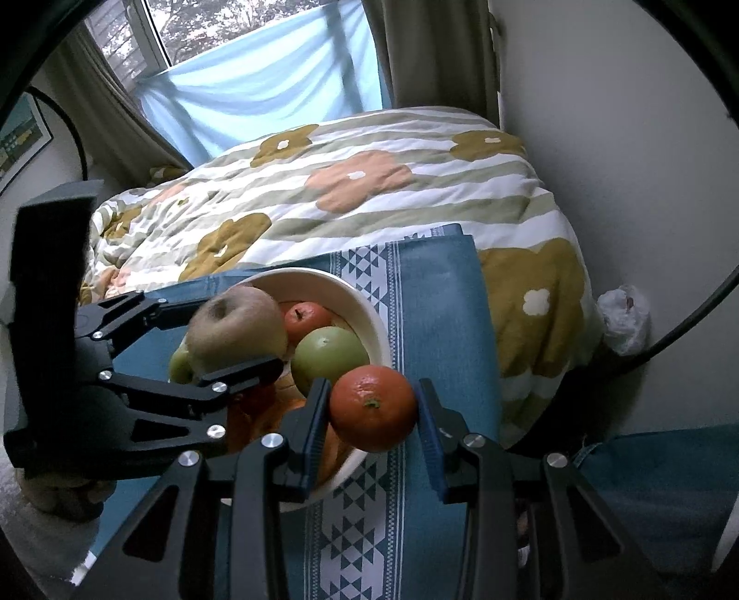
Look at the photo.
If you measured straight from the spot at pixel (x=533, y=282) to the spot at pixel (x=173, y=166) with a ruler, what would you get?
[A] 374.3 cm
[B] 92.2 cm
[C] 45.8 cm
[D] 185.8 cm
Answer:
D
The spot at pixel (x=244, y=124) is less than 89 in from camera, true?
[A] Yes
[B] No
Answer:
A
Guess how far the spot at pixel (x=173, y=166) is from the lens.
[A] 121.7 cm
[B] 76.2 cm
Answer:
A
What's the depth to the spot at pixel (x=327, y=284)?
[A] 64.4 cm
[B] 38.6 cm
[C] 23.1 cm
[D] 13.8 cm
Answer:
C
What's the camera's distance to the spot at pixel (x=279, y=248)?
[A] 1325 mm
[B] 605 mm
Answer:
B
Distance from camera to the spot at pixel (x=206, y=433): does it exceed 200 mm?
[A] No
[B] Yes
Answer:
A
